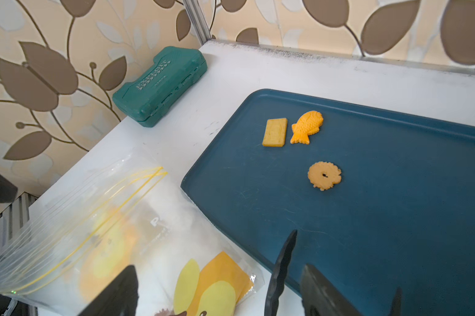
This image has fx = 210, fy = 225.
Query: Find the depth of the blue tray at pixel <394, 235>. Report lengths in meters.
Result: 0.225 m.
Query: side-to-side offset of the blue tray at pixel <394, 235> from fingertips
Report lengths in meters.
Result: It comes to 0.194 m to the right.
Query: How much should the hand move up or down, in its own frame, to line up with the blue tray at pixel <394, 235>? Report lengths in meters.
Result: You'd move 0.081 m down.
